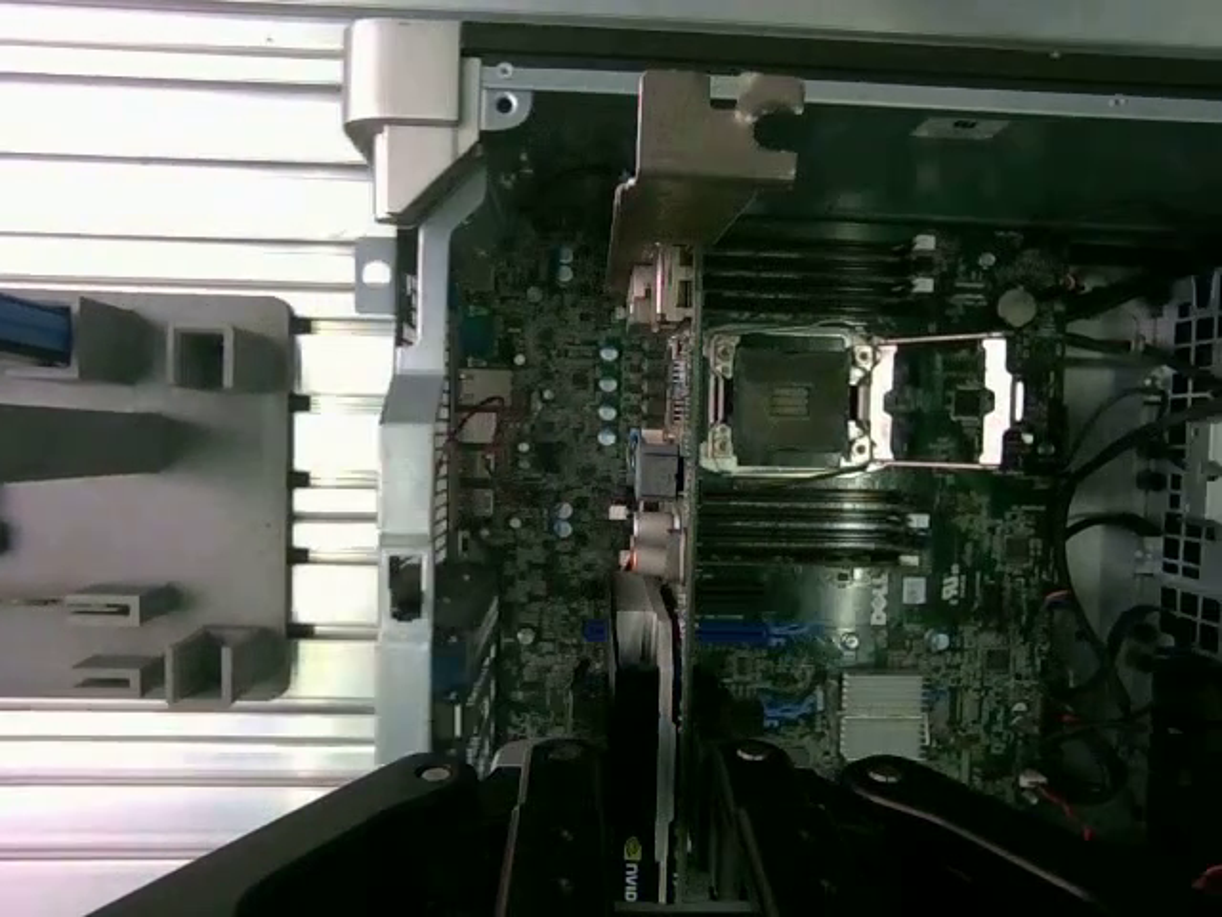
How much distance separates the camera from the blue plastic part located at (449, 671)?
26.3 centimeters
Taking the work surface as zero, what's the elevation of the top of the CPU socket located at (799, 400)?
6.3 centimeters
